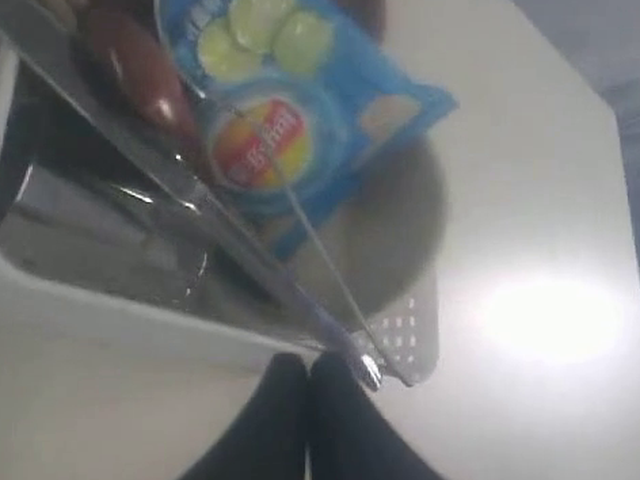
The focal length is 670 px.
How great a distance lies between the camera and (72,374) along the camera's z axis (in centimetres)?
28.2

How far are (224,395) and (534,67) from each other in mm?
608

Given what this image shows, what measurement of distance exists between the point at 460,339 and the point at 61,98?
38.0cm

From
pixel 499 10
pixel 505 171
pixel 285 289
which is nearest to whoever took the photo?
pixel 285 289

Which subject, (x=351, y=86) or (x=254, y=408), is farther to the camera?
(x=351, y=86)

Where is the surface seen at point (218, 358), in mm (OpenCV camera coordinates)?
(-49, 57, 323)

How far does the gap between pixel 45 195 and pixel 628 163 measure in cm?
139.5

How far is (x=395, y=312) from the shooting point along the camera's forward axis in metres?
0.291

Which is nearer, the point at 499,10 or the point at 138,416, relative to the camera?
the point at 138,416

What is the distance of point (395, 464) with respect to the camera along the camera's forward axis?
77 mm

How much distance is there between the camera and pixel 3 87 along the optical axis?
18.8 cm

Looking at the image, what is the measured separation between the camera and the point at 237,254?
23.0 cm

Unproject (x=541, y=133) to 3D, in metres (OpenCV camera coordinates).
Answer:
(0.249, -0.120, 0.754)

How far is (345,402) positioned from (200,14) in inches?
7.37

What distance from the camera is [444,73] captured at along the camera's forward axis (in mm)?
607

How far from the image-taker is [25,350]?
27.0 cm

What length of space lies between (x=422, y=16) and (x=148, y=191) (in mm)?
431

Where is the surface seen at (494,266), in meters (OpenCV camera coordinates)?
(0.155, 0.023, 0.595)

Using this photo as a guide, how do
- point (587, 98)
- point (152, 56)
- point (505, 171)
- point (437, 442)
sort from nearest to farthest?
point (152, 56)
point (437, 442)
point (505, 171)
point (587, 98)

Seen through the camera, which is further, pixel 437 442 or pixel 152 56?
pixel 437 442

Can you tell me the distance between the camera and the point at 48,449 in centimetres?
26.7

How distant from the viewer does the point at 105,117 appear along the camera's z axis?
0.200 meters

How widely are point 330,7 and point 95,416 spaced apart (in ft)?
0.640
